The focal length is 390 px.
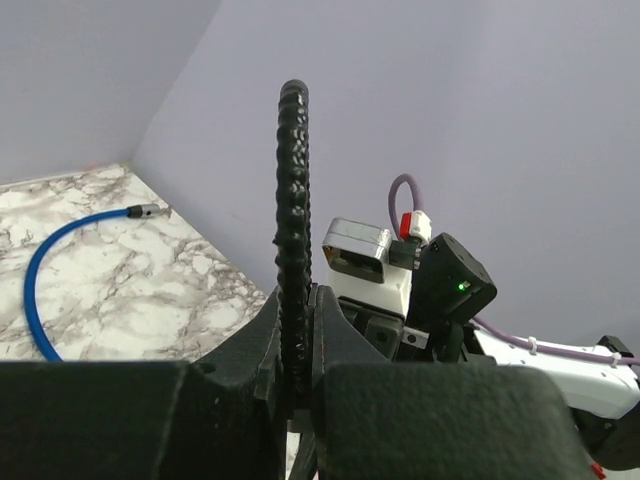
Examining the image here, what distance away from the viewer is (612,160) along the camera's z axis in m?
0.616

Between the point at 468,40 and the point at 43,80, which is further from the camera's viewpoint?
the point at 468,40

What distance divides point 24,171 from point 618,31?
0.925m

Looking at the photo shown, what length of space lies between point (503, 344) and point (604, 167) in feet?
1.368

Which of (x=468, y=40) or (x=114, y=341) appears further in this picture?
(x=468, y=40)

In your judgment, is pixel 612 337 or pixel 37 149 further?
pixel 37 149

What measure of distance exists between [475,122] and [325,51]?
288mm

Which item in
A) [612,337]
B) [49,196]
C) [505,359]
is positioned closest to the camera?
[505,359]

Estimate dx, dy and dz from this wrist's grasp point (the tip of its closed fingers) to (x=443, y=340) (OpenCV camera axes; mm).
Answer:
(112, 65, 195)

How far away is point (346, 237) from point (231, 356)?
0.176 meters

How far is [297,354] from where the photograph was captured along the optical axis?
3.55 inches

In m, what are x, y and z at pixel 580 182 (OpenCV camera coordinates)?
(0.423, -0.103, 0.638)

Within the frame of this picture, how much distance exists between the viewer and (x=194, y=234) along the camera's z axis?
2.706 feet

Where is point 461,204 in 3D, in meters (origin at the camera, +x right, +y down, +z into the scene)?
(0.249, -0.073, 0.705)

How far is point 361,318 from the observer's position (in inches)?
10.39

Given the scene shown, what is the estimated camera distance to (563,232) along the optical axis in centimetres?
67.1

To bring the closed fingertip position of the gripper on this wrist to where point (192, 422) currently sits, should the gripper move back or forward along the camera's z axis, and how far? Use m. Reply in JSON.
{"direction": "back", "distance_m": 0.111}

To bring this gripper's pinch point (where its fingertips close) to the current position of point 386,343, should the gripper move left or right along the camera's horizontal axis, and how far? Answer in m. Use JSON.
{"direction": "right", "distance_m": 0.047}

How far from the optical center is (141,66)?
2.173 feet

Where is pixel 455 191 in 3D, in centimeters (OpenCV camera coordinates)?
(23.6, -9.6, 70.1)

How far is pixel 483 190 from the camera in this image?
0.686 meters

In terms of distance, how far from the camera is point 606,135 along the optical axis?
0.607 metres

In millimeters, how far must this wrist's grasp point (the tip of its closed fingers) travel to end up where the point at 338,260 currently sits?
117

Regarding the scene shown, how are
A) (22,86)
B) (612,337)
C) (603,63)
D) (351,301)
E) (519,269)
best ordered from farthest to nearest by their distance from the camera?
1. (519,269)
2. (603,63)
3. (22,86)
4. (612,337)
5. (351,301)

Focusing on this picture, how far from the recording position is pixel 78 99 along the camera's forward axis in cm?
60.2

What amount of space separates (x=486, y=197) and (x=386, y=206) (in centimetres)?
17.8

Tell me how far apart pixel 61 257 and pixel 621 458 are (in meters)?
0.760
